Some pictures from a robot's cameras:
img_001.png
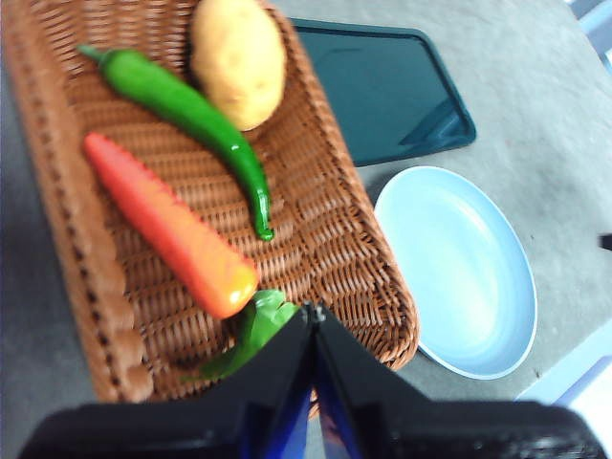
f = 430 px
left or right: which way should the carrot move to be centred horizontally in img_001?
right
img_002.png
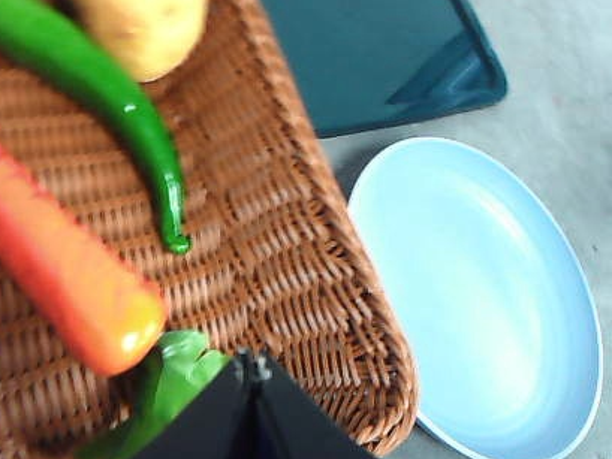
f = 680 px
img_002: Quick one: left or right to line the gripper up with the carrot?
left
